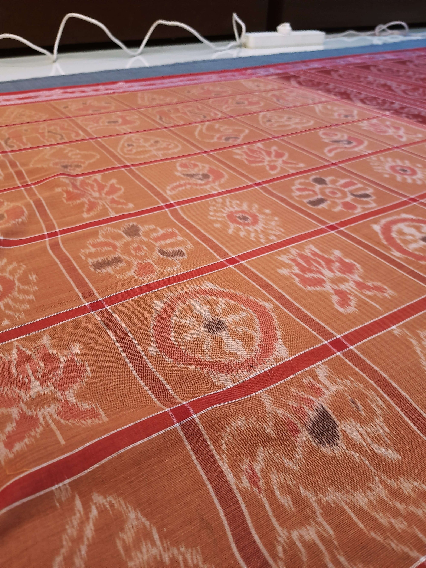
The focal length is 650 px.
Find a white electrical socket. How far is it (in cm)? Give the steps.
Position in the image: (283, 39)
Opposite edges: (242, 41), (325, 37)
Size in the image = √((325 − 242)² + (41 − 37)²) = 83 px
Real size ≈ 24.0 cm
Distance from the camera = focal length × real size ÷ size in the image = 650 × 24.0 ÷ 83 = 188.0 cm
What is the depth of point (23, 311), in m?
0.587
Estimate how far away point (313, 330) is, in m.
0.572
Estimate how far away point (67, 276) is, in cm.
63.2
